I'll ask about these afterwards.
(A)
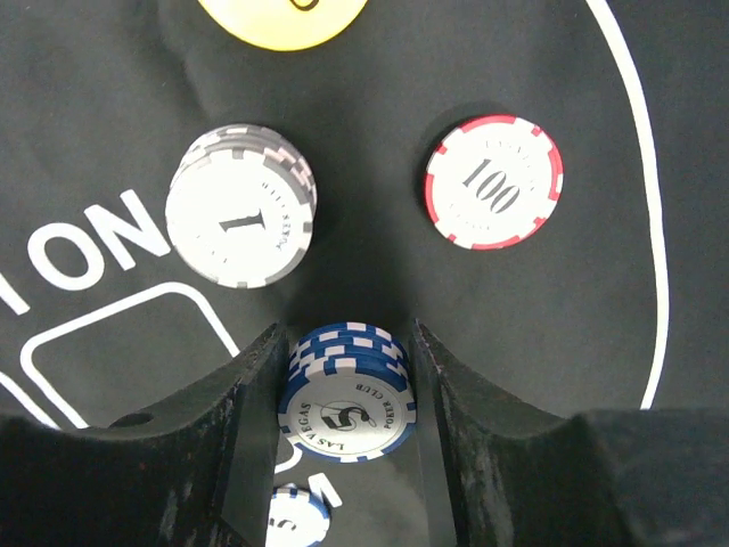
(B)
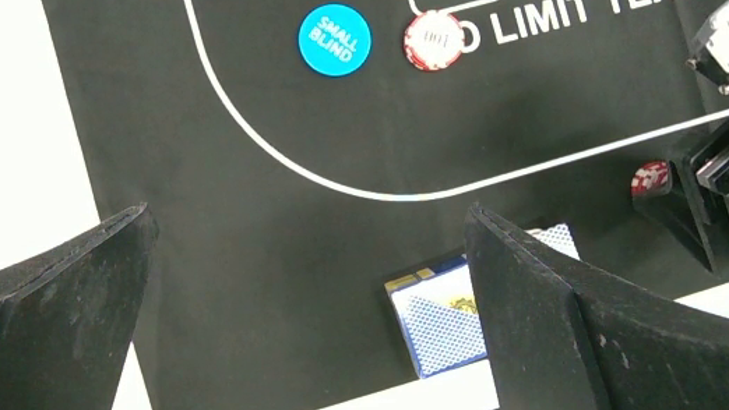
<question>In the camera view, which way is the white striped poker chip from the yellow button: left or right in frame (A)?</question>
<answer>right</answer>
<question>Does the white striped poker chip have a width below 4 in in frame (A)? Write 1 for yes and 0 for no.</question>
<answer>1</answer>
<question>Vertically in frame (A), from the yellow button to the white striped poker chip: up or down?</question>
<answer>down</answer>
